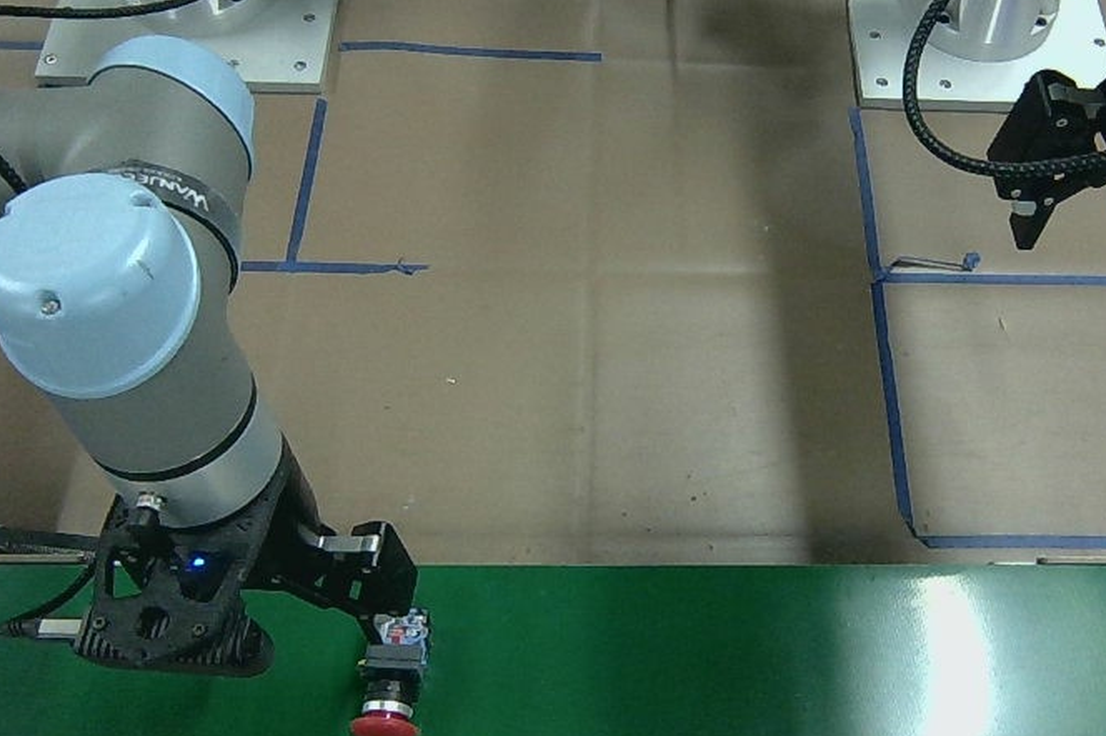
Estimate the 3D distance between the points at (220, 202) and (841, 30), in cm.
75.4
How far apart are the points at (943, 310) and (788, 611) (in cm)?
33.3
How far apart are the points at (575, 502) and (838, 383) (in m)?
0.23
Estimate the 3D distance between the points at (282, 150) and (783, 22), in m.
0.48
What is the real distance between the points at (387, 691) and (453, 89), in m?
0.58
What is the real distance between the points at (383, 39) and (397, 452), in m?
0.43
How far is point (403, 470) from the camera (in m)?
0.87
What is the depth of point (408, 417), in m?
0.90
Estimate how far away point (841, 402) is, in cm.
92.1
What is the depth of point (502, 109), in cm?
105.3
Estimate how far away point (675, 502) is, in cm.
87.7
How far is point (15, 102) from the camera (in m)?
0.51
